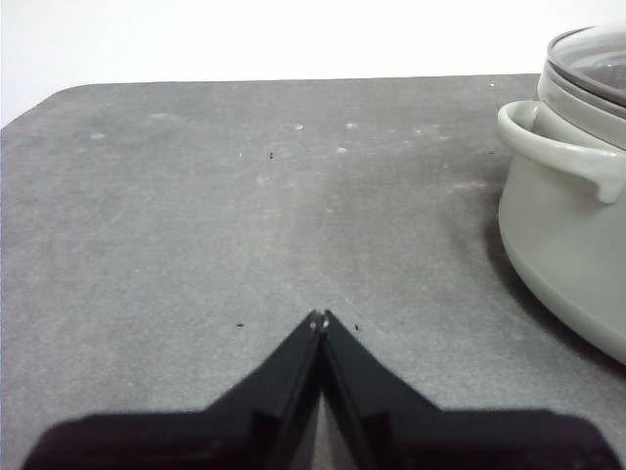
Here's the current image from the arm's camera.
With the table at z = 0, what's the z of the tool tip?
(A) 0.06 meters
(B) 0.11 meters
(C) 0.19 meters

B

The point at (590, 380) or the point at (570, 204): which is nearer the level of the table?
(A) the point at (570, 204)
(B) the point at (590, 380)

B

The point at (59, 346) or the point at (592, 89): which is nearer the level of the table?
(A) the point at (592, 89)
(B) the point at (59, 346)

B

